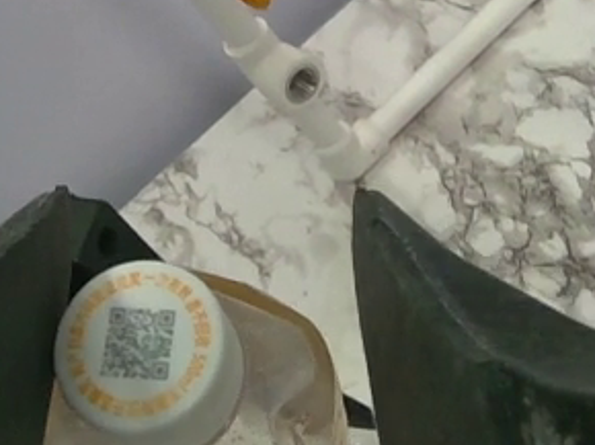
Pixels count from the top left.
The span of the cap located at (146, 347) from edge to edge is 3.4 cm.
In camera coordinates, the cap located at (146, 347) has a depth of 13.1 cm.
